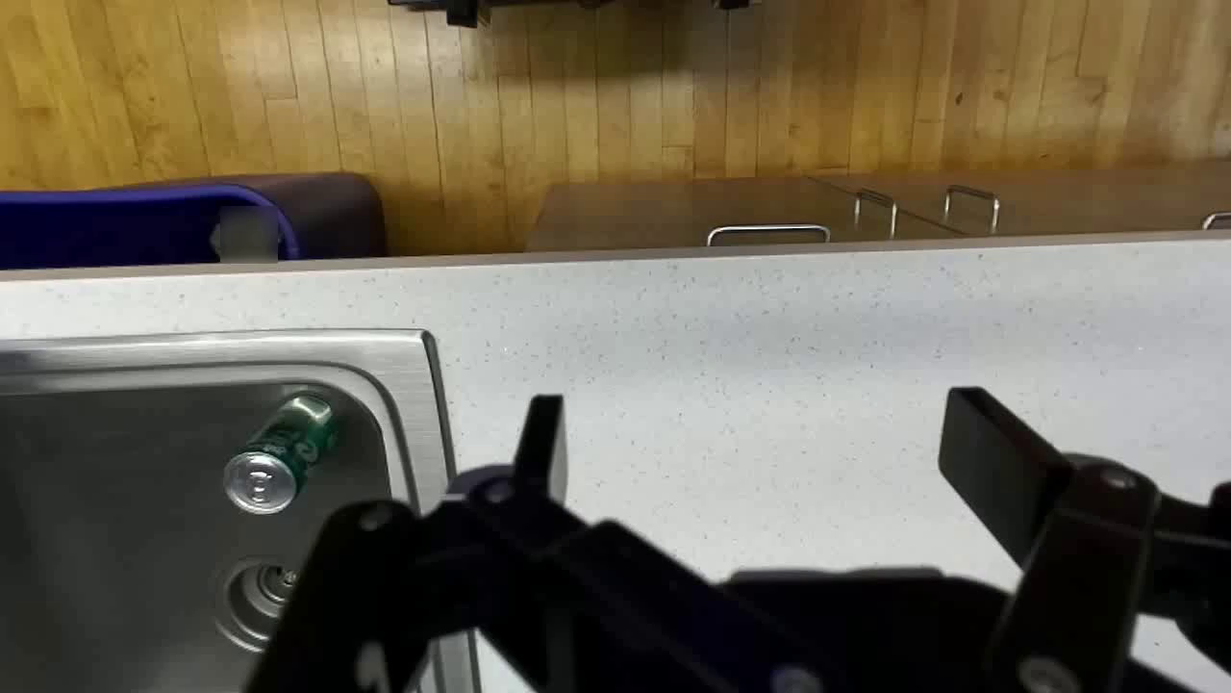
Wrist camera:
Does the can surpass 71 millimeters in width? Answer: No.
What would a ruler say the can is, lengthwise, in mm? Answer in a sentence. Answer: It measures roughly 107 millimeters.
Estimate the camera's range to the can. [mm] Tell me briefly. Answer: About 532 millimeters from the camera.
